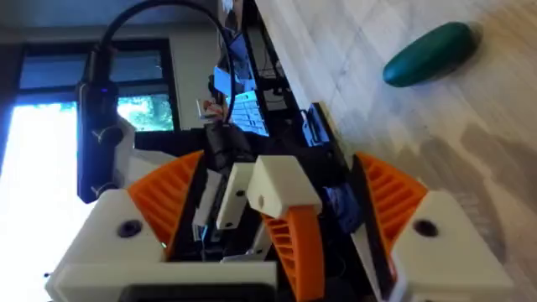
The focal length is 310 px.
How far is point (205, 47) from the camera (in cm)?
423.3
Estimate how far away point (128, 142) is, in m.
0.285
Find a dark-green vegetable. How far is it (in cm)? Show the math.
Pixel: (430, 54)
Opposite edges: (388, 83), (471, 32)
Apparent size = sqrt((471 - 388)^2 + (83 - 32)^2) = 97 px
Physical size: about 7.5 cm
Distance = focal length * physical size / apparent size = 310 * 7.5 / 97 = 24.0 cm
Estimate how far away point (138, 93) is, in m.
3.931
